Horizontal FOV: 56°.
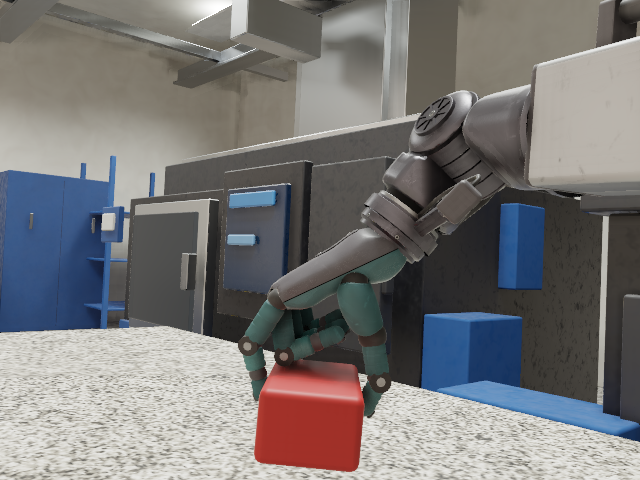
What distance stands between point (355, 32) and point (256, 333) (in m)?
4.202

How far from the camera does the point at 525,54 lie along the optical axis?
6218mm

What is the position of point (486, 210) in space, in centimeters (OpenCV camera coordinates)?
(76.2, -13.5, 274.3)

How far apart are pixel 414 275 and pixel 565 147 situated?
2165 millimetres

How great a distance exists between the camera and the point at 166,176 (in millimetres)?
4640

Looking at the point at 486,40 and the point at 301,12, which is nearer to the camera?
the point at 301,12

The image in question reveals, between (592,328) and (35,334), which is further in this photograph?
(592,328)

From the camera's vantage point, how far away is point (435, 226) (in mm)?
426

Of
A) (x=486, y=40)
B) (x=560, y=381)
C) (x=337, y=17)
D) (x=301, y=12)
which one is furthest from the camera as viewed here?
(x=486, y=40)

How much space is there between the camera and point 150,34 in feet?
24.984

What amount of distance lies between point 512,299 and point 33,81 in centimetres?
744.0

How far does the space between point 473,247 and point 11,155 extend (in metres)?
7.136

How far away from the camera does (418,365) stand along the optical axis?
2444 millimetres

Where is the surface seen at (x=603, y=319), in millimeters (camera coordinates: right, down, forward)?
(2588, 726, 5474)

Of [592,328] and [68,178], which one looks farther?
[68,178]

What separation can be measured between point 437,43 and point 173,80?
613.5 cm

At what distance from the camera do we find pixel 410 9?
406.4 centimetres

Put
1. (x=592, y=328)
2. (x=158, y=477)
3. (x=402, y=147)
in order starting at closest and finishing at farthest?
(x=158, y=477)
(x=402, y=147)
(x=592, y=328)

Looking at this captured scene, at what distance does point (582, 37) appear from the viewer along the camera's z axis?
5770 mm

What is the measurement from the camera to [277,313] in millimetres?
452

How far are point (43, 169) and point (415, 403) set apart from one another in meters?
8.348

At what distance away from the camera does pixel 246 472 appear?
1.830ft

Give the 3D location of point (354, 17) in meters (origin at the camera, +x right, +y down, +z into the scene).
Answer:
(0.251, -1.617, 4.356)
